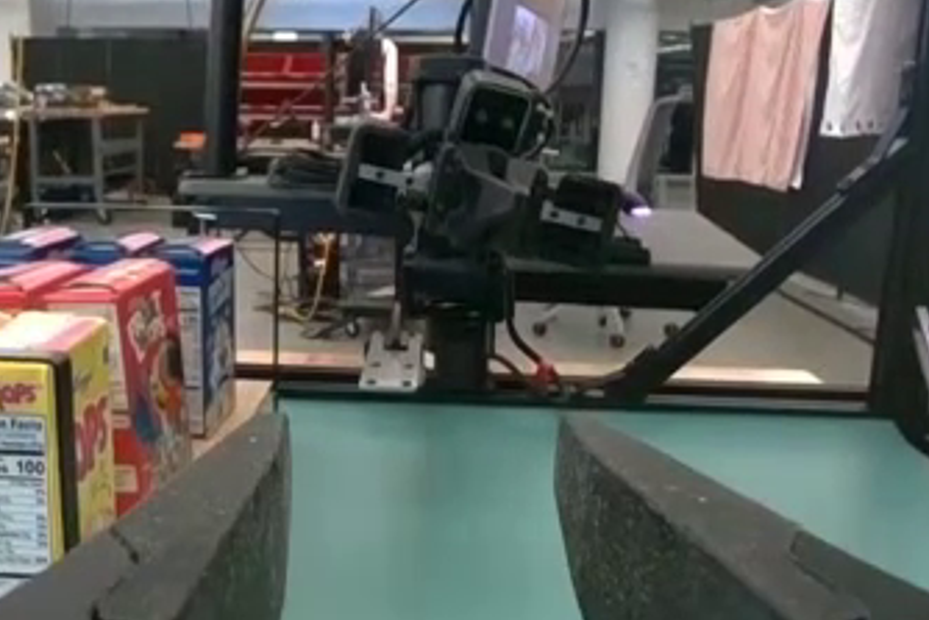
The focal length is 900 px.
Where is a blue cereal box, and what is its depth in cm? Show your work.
Position in the image: (204, 257)
Endpoints: (193, 239), (210, 433)
Size in the image = √((210 − 193)² + (433 − 239)²) = 195 px
Physical size ≈ 12.8 cm
Distance from the camera = focal length × physical size / size in the image = 900 × 12.8 / 195 = 59.1 cm
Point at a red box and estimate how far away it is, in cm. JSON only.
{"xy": [123, 290], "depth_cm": 45.1}
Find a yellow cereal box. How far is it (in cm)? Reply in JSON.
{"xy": [31, 440], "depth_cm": 33.2}
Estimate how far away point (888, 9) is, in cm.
447.4
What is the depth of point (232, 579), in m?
0.074
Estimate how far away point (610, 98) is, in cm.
541.9
